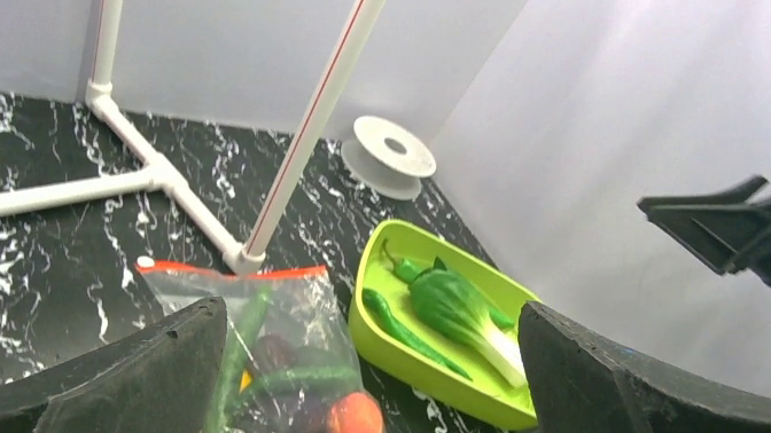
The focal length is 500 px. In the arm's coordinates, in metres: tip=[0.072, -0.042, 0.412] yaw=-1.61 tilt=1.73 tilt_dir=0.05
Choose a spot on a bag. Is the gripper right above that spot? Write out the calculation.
Bag: pixel (294, 422)
Where the gripper would land: below the picture
Offset right in the picture ≈ 0.091 m
Offset up in the picture ≈ 0.167 m
Picture right, in the arm's axes = (cos(yaw), sin(yaw)) = (cos(-1.61), sin(-1.61)) = (-0.039, -0.999)
Picture up, in the arm's axes = (-sin(yaw), cos(yaw)) = (0.999, -0.039)
Move = offset right × picture right + offset up × picture up = 0.091 × (-0.039, -0.999) + 0.167 × (0.999, -0.039) = (0.163, -0.097) m
Goal = tip + move = (0.072, -0.042) + (0.163, -0.097) = (0.235, -0.139) m
Distance to move = √(0.163² + (-0.097)²) = 0.190 m
Lined up (within 0.02 m)? 0.190 ≥ 0.02, so no
